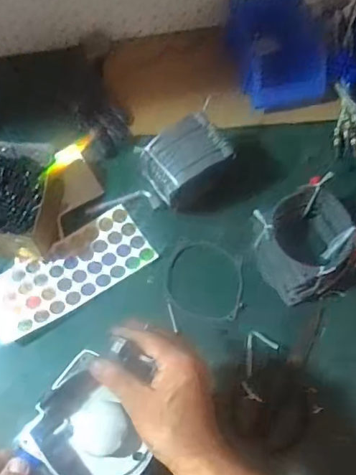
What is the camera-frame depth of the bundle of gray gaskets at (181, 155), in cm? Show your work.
Edges: (155, 205), (228, 140)
True size across the view ≈ 13.7 cm
Apparent size = √((228 − 155)² + (205 − 140)²) = 98 px
Focal length ≈ 500 px
Distance from the camera = focal length × true size ÷ apparent size = 500 × 13.7 ÷ 98 = 69.9 cm
